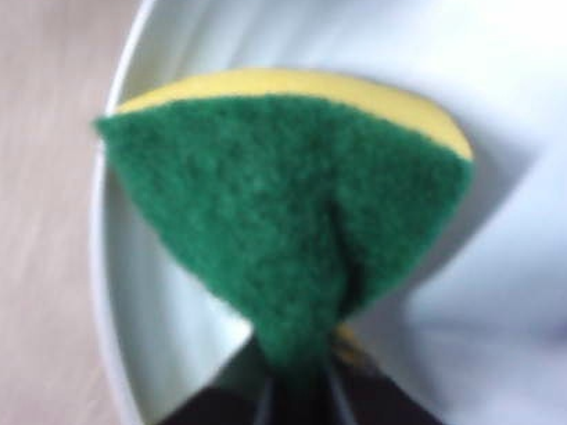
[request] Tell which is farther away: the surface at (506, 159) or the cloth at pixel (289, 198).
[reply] The surface at (506, 159)
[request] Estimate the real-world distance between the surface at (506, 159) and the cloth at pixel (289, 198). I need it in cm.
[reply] Roughly 7.3 centimeters
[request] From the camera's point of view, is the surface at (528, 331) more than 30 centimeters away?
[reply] No
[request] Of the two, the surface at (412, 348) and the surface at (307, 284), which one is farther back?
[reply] The surface at (412, 348)
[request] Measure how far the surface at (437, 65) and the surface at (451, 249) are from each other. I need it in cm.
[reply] Roughly 5.1 centimeters
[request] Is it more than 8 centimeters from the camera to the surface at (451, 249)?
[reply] Yes
